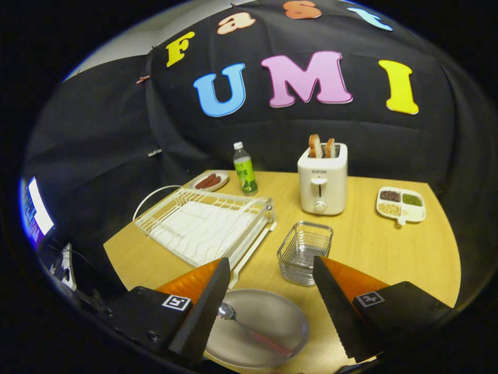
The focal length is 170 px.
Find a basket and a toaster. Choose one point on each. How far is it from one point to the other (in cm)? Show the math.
Basket: at (307, 240), depth ≈ 33.9 cm
Toaster: at (321, 172), depth ≈ 37.8 cm
Gap across the image ≈ 17.4 cm
Depth gap = 37.8 - 33.9 = 3.9 cm
Total distance = √(gap across the image² + depth gap²) = √(17.4² + 3.9²) = 17.8 cm
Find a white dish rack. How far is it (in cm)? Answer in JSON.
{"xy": [208, 225], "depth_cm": 48.7}
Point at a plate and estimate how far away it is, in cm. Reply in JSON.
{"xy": [268, 313], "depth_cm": 22.5}
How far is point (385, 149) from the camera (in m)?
0.577
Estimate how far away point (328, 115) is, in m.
0.590
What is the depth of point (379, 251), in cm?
29.7
